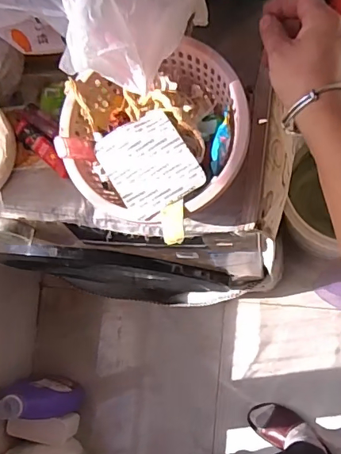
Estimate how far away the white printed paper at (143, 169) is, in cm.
40.8
